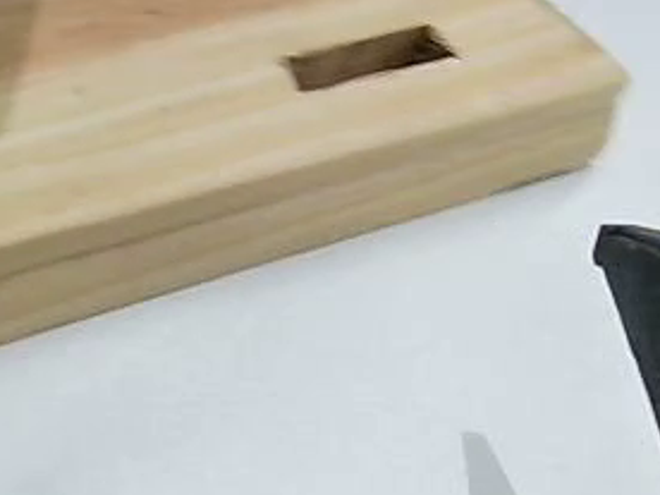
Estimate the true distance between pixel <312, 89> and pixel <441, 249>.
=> about 4.4 centimeters
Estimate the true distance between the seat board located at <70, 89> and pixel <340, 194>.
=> about 5.8 centimeters
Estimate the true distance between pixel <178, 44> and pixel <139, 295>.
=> about 5.5 centimeters
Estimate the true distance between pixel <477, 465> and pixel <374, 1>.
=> about 10.3 centimeters
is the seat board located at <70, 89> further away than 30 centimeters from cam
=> nope
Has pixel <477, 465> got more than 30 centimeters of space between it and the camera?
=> nope
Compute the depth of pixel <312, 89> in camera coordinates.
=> about 15.8 centimeters
